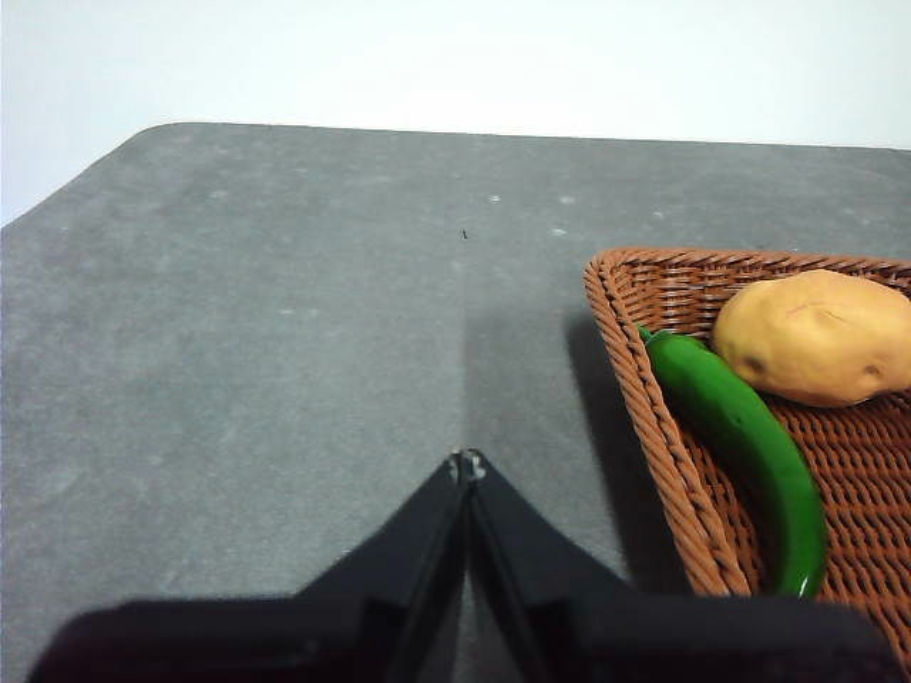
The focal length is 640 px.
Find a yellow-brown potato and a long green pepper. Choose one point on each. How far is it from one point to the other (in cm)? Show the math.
Yellow-brown potato: pixel (817, 337), depth ≈ 29.5 cm
Long green pepper: pixel (722, 409), depth ≈ 28.3 cm
Offset across the image ≈ 5.7 cm
Depth offset = 29.5 − 28.3 = 1.2 cm
Total distance = √(offset across the image² + depth offset²) = √(5.7² + 1.2²) = 5.8 cm
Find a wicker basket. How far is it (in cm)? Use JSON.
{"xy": [856, 447], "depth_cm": 30.3}
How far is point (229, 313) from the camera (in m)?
0.40
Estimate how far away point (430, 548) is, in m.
0.09
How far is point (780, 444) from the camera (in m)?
0.26
